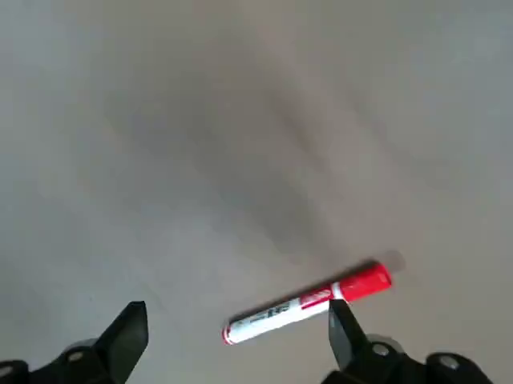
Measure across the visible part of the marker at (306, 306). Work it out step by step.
True size: about 1.5 cm
Edges: (302, 295), (310, 316)
Size in the image = sqrt((310 - 302)^2 + (316 - 295)^2) = 22 px
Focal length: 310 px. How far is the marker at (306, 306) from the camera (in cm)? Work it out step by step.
Distance = focal length * true size / size in the image = 310 * 1.5 / 22 = 21.1 cm
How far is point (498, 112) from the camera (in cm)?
15.0
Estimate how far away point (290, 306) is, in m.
0.226
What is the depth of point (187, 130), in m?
0.207
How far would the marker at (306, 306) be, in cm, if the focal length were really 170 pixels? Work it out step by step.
Distance = focal length * true size / size in the image = 170 * 1.5 / 22 = 11.6 cm
